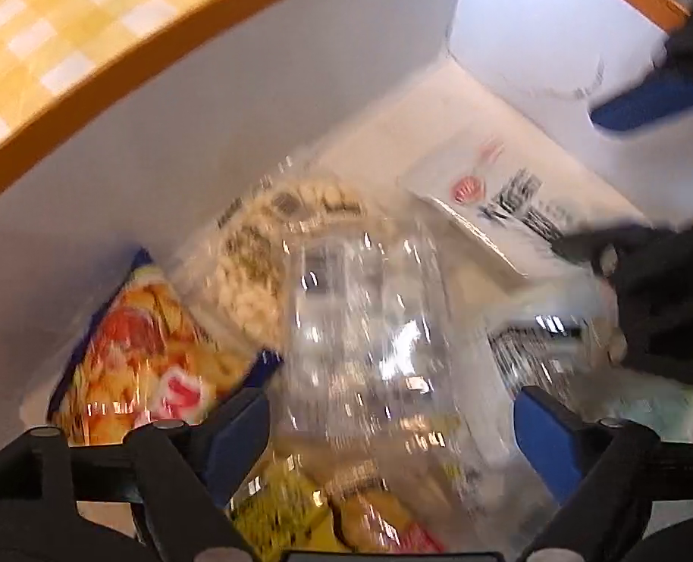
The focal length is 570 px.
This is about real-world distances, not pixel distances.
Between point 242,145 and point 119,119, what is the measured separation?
6.4cm

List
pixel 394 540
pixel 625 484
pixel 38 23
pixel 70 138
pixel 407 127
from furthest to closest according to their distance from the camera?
pixel 38 23 > pixel 407 127 > pixel 394 540 > pixel 70 138 > pixel 625 484

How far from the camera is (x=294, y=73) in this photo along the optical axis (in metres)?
0.208

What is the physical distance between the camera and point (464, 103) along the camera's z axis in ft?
0.860

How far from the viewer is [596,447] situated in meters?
0.094

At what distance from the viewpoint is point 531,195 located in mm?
242

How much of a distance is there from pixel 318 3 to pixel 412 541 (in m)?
0.190

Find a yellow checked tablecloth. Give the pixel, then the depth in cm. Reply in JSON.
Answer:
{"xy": [8, 60], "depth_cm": 27.9}

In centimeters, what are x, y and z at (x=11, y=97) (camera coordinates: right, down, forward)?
(-19.1, -10.1, 26.6)

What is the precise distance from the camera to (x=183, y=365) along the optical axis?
178mm

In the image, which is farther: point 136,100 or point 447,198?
point 447,198

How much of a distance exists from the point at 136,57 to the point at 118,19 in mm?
184

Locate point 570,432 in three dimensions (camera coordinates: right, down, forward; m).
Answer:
(0.042, 0.029, 0.099)

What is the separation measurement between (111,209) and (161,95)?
0.147 ft

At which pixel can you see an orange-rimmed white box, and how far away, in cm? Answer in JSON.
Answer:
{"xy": [267, 76], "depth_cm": 19.7}

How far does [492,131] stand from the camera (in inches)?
10.02

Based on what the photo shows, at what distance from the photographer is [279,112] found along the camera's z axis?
0.715 ft

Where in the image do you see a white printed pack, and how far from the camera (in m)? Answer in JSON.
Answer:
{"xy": [509, 205], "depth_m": 0.239}

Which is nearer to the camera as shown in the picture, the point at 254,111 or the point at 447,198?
the point at 254,111

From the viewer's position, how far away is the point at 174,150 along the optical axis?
0.188 metres
